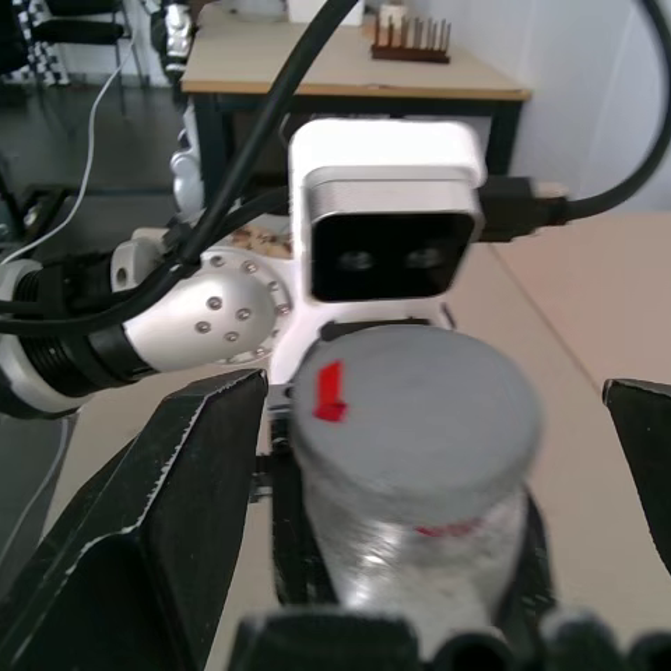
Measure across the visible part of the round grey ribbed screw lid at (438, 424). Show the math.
Actual span ≈ 4.1 cm
Opposite edges: (295, 424), (540, 424)
Span in pixels = 540 − 295 = 245 px
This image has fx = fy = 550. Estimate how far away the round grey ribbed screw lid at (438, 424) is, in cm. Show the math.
Depth = focal length × actual span / span in pixels = 550 × 4.1 / 245 = 9.2 cm
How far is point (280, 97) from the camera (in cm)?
12.9
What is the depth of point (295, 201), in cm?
13.2
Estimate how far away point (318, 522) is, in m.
0.102
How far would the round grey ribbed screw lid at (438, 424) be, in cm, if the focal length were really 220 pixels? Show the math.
Depth = focal length × actual span / span in pixels = 220 × 4.1 / 245 = 3.7 cm
